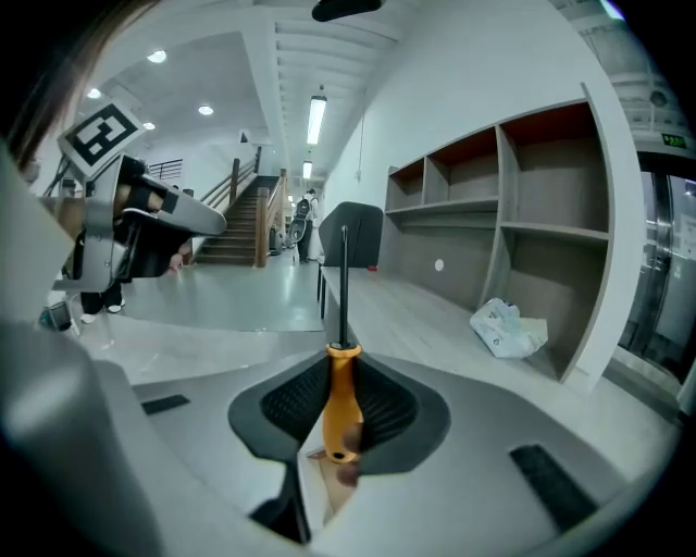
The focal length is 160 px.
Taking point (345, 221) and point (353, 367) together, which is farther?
point (345, 221)

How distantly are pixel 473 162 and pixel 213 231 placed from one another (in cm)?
76.0

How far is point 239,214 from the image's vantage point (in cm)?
334.1

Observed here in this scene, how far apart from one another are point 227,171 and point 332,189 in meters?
2.85

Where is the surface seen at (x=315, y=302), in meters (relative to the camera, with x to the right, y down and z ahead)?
(-0.277, 0.253, 1.466)

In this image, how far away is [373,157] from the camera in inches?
50.85

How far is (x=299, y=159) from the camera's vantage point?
140.61 inches

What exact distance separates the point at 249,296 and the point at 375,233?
4.128 feet

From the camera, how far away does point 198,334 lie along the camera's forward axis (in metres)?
0.81

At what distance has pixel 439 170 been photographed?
0.54m

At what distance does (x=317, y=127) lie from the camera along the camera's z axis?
74.14 inches

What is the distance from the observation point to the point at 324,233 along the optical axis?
98.6 cm

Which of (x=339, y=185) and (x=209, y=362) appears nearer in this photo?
(x=209, y=362)

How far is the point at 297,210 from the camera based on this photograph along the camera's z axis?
9.847 ft

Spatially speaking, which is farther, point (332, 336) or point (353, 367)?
point (332, 336)

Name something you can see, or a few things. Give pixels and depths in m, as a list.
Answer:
- screwdriver [340,405]: 0.097 m

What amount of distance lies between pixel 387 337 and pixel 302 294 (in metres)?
1.42

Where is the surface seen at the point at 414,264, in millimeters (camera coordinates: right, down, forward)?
(351, -53, 800)
